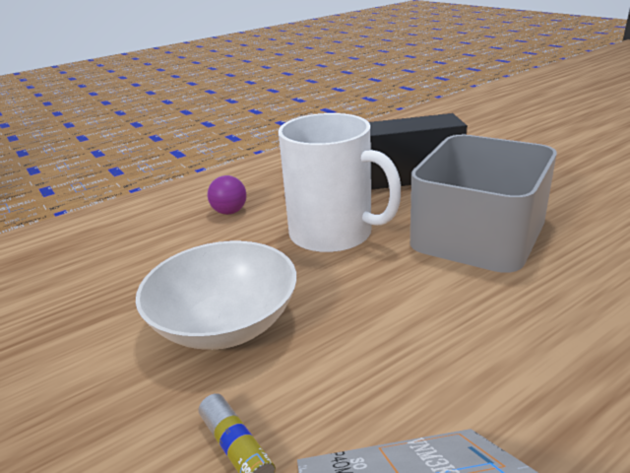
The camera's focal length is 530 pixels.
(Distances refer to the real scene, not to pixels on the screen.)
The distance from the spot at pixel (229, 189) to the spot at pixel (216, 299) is 15.3 cm.
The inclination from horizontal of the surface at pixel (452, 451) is 37°.
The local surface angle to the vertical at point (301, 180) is 0°.
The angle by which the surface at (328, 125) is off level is 90°.
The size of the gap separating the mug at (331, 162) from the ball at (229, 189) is 5.9 cm.
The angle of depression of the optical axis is 31°.
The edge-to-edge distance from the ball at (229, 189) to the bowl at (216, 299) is 11.0 cm.
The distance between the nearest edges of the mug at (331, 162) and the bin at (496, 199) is 1.1 cm.
